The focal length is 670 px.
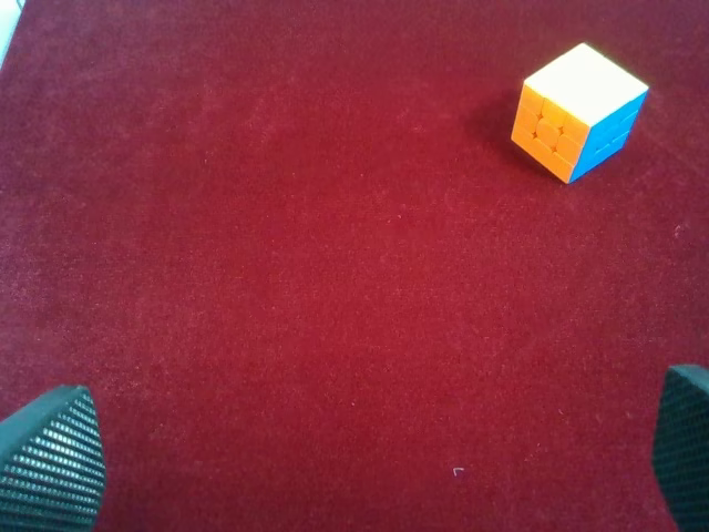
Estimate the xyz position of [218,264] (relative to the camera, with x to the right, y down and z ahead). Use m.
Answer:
(-0.088, -0.002, 0.425)

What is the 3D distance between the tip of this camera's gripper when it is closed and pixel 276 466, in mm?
253

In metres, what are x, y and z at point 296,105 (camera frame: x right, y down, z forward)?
(-0.046, -0.120, 0.501)

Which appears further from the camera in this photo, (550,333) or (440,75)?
(440,75)

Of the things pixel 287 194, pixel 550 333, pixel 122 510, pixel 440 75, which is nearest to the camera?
pixel 122 510

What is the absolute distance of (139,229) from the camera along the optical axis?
1.444ft

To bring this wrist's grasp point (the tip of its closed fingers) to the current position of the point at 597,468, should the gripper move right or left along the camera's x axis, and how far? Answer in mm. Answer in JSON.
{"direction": "right", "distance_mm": 121}

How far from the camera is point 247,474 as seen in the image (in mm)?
354

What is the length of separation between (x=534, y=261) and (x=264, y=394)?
0.186 meters

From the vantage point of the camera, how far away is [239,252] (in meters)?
0.431

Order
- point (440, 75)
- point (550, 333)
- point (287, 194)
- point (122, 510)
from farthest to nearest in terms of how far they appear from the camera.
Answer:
point (440, 75) → point (287, 194) → point (550, 333) → point (122, 510)

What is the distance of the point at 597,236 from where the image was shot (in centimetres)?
43.6

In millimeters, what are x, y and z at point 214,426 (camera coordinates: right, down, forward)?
(-78, 86, 369)

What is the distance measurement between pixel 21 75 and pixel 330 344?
0.330 meters

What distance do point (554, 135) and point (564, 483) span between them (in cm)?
21.8

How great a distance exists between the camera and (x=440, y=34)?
54.4cm

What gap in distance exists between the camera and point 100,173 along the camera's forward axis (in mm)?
466

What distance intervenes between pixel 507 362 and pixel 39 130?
0.363 m

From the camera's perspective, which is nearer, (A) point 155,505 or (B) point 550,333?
(A) point 155,505

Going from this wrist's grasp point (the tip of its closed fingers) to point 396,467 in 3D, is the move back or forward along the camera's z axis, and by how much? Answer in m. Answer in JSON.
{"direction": "forward", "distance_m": 0.236}

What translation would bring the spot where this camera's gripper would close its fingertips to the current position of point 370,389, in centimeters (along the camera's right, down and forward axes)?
(0.3, 4.1, 26.0)

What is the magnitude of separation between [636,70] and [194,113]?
335mm

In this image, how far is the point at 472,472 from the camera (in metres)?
0.355

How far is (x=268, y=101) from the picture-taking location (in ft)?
1.653

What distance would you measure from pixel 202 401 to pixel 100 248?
129 mm

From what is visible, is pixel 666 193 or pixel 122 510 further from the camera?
pixel 666 193

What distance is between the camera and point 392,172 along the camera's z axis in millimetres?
466
